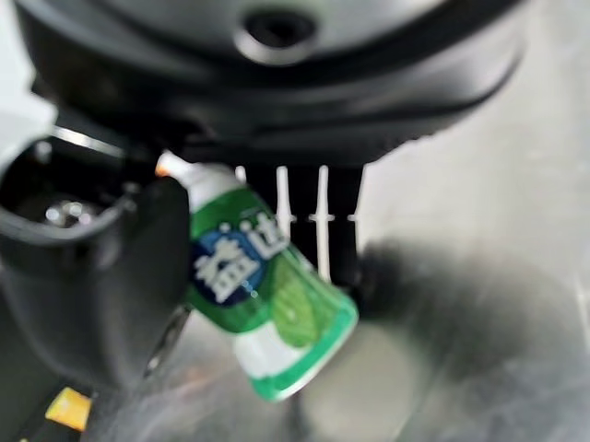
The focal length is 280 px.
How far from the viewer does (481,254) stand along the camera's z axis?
106 millimetres

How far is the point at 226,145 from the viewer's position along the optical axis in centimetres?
6.3

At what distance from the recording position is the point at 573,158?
10.2 cm

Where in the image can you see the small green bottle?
(261,294)

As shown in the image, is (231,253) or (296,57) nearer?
(296,57)

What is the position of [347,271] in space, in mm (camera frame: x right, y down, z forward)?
(23, 18, 120)

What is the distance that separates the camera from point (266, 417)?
0.136m

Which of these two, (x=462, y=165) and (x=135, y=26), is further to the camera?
(x=462, y=165)

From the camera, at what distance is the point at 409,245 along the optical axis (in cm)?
13.5

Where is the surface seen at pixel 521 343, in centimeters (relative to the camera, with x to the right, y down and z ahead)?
(6.5, 3.2, 7.9)

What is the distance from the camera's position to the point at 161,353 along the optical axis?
7.0 cm

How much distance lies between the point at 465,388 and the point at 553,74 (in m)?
0.156

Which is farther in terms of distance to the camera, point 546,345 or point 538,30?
point 538,30

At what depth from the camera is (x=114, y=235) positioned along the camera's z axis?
0.168ft

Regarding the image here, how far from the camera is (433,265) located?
119mm

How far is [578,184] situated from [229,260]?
121 mm

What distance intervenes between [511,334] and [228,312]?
8.3 cm

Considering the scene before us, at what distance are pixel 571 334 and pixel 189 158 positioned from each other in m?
0.110
